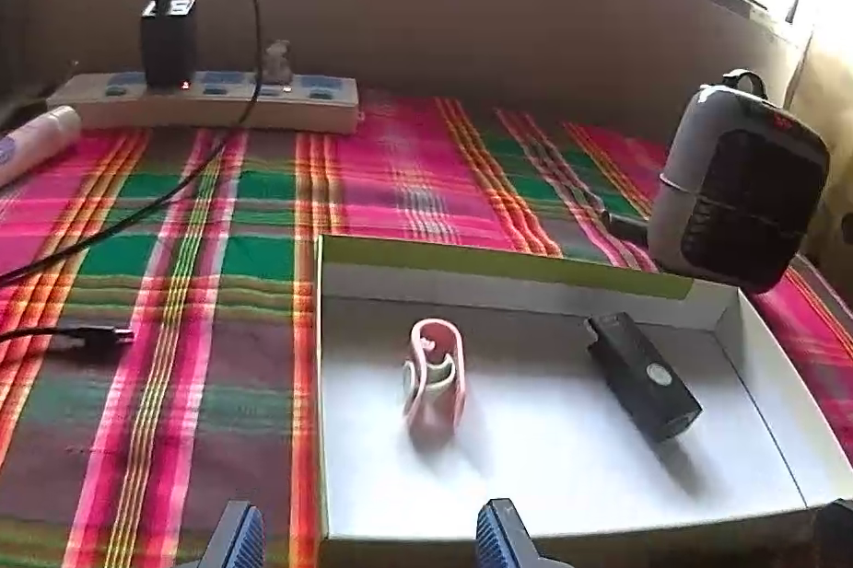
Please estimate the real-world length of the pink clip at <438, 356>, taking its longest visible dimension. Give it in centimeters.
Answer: 4.2
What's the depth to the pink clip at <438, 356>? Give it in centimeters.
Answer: 23.1
